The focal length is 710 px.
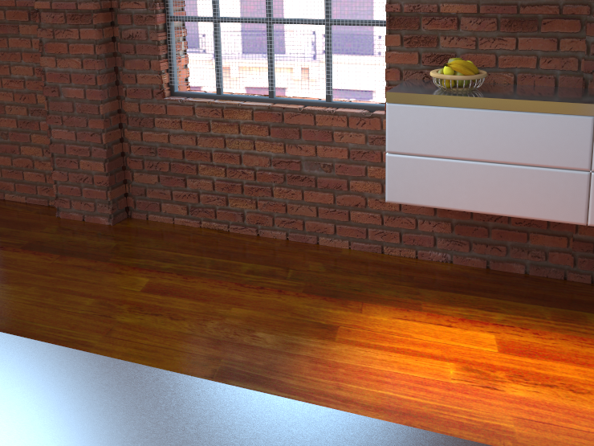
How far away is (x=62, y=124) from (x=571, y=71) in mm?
2634

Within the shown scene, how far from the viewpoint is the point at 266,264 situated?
11.2 ft

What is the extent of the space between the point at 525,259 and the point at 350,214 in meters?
0.85

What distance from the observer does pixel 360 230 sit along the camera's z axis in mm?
3480

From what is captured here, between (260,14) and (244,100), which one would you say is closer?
(244,100)

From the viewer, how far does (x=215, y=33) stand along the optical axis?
3.54 meters

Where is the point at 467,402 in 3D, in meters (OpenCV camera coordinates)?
(0.55, 0.57, 2.36)

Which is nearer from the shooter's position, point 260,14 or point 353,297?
point 353,297

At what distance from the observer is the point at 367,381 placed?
8.17 ft

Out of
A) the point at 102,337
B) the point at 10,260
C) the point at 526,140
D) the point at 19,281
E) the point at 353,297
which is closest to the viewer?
the point at 526,140

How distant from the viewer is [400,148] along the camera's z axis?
289 centimetres

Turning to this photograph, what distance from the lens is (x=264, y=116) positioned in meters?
3.49

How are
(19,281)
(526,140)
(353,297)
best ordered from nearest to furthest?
(526,140) → (353,297) → (19,281)

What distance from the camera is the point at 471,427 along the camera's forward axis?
2.24 meters

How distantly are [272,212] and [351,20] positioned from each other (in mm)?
1067

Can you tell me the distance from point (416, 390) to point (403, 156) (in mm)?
946

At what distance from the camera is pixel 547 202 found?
8.90ft

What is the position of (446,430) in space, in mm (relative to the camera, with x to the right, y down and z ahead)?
(457, 623, 2231)

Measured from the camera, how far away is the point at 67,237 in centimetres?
381

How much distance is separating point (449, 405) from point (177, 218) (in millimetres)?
2048

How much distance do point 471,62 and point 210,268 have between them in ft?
4.99

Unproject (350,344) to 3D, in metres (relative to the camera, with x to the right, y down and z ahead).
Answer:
(0.20, 0.45, 2.71)

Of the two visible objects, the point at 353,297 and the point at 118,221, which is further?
the point at 118,221
